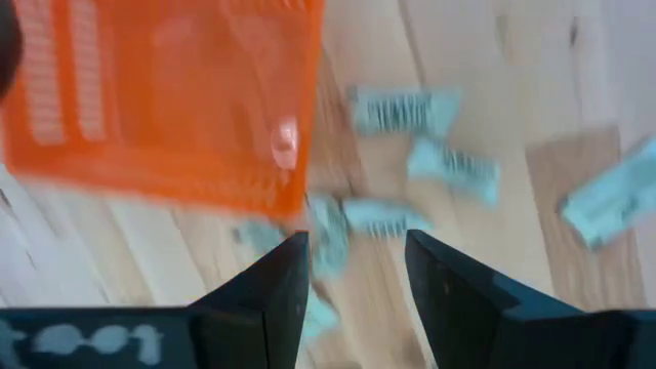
Lining my fingers up with the bin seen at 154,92 takes a sideways move of 118 mm left.
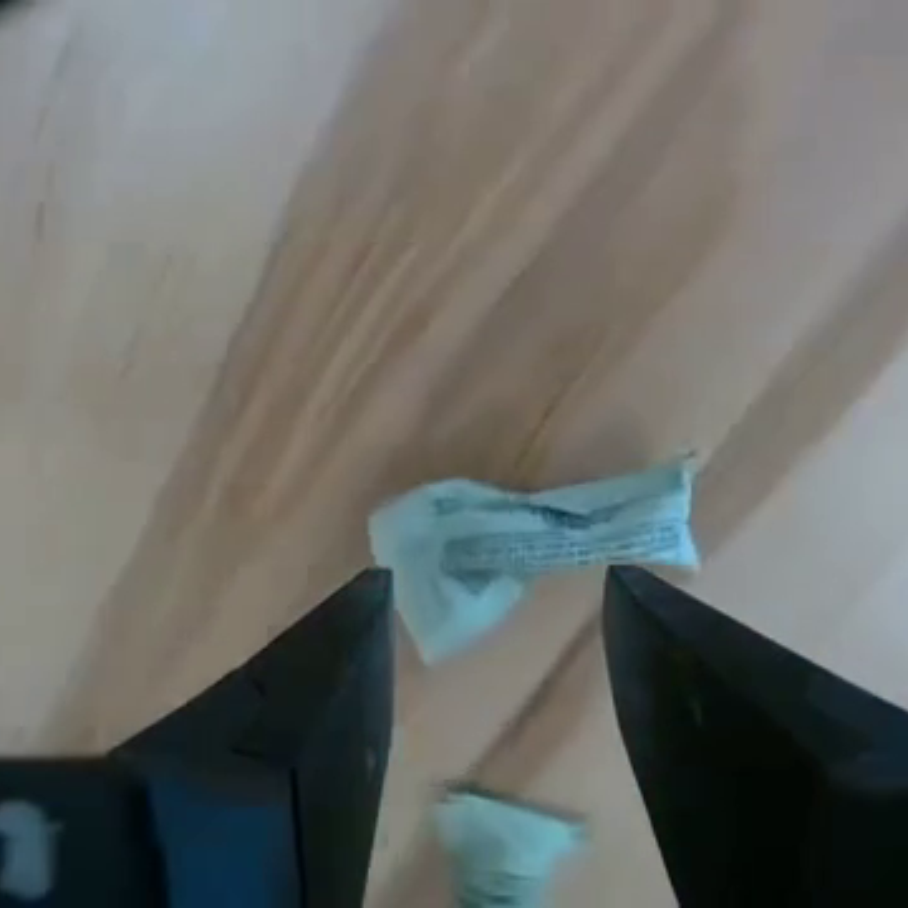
Lining my fingers up with the crumpled sachet seen at 535,535 takes a sideways move of 7 mm right.
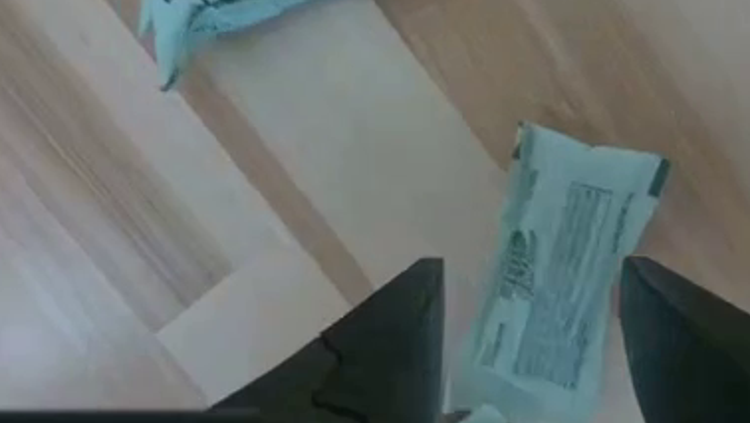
Lining my fingers up with the flat sachet seen at 560,286 takes a sideways move of 6 mm right.
